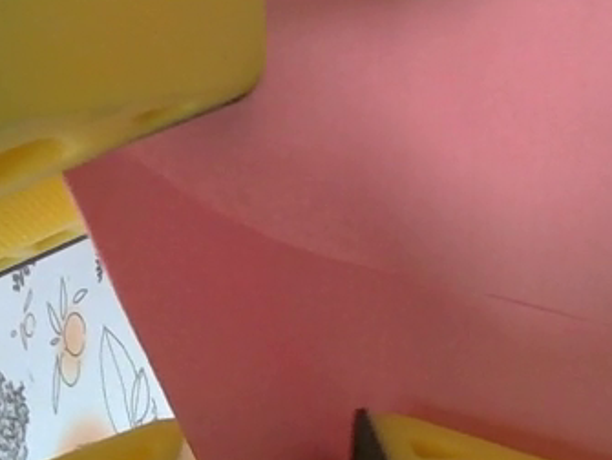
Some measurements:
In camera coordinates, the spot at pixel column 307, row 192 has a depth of 11.7 cm.
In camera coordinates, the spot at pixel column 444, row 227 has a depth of 10.4 cm.
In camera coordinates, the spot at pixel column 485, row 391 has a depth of 9.7 cm.
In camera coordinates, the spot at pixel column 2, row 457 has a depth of 19.5 cm.
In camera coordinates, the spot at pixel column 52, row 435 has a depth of 17.7 cm.
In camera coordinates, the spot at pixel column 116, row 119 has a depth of 6.5 cm.
